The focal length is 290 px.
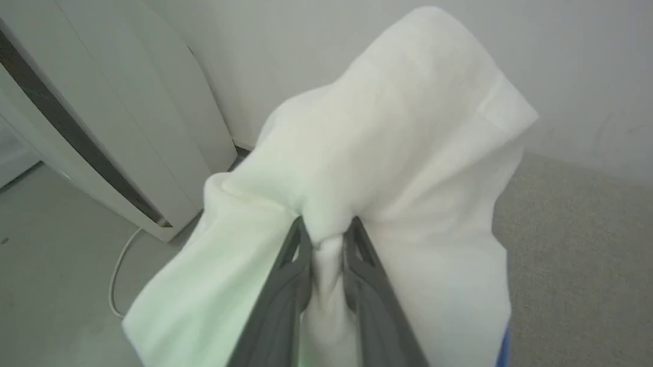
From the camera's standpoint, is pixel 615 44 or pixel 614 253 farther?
pixel 615 44

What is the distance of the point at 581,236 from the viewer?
27.9cm

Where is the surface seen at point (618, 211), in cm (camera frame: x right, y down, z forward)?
(32.1, 3.1, 30.0)

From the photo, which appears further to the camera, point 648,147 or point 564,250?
point 648,147

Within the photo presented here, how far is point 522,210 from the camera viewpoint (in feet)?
1.018

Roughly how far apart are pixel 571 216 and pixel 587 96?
0.606 feet

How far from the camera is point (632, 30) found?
297mm

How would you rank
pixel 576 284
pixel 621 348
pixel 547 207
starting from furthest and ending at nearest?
1. pixel 547 207
2. pixel 576 284
3. pixel 621 348

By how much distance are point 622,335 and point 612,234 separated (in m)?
0.115

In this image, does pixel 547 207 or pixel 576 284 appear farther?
pixel 547 207

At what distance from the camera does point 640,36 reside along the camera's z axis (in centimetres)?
29.6

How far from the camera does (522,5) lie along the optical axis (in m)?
0.338

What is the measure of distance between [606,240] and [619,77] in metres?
0.213

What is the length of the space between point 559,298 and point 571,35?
0.314m

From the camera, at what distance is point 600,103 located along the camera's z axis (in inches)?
14.14

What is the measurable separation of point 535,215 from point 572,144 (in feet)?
0.649

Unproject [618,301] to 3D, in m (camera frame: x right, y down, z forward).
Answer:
(0.244, 0.099, 0.226)

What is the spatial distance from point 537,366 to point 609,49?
0.366 metres

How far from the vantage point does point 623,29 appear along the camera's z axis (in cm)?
30.2

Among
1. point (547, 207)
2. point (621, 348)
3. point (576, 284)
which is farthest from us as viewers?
point (547, 207)

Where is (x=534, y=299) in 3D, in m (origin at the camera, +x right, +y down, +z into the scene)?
(0.174, 0.098, 0.236)

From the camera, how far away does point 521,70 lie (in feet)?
1.271

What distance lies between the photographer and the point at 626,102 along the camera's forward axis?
341 mm
